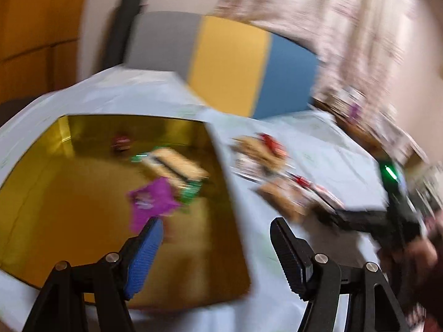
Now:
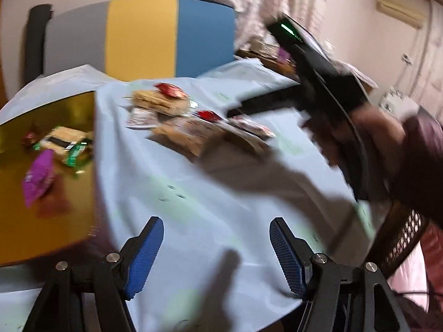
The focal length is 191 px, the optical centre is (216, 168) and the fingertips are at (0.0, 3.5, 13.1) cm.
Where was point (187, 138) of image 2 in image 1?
[292, 205]
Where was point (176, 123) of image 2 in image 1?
[281, 185]
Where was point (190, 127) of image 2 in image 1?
[294, 194]
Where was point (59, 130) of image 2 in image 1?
[167, 153]
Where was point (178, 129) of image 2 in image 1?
[285, 194]
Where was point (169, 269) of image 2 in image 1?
[268, 314]
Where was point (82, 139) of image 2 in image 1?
[202, 179]
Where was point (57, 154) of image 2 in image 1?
[174, 186]
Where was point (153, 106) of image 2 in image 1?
[258, 158]
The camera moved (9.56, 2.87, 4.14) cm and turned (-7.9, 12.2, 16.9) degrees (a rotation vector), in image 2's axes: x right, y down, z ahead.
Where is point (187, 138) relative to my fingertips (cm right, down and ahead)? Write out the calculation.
Match in image 1: (292, 205)
Lens distortion: too large to triangulate
Estimated depth ~ 23.5 cm
Right of the camera = (x - centre x) * depth / focal length = (187 - 216) * 23.5 / 191 = -3.6 cm
Down from the camera = (y - centre y) * depth / focal length = (138 - 168) * 23.5 / 191 = -3.7 cm
Offset = (right, down, depth) - fingertips = (-3.6, -3.7, 23.5) - (0.0, 3.5, 13.1) = (-3.6, -7.2, 10.4) cm
Between the fingers? no
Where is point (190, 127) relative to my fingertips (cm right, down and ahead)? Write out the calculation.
Match in image 1: (294, 194)
Lens distortion: too large to triangulate
Estimated depth ~ 25.5 cm
Right of the camera = (x - centre x) * depth / focal length = (190 - 216) * 25.5 / 191 = -3.5 cm
Down from the camera = (y - centre y) * depth / focal length = (127 - 168) * 25.5 / 191 = -5.5 cm
Offset = (right, down, depth) - fingertips = (-3.5, -5.5, 25.5) - (0.0, 3.5, 13.1) = (-3.5, -9.0, 12.4) cm
Between the fingers? no
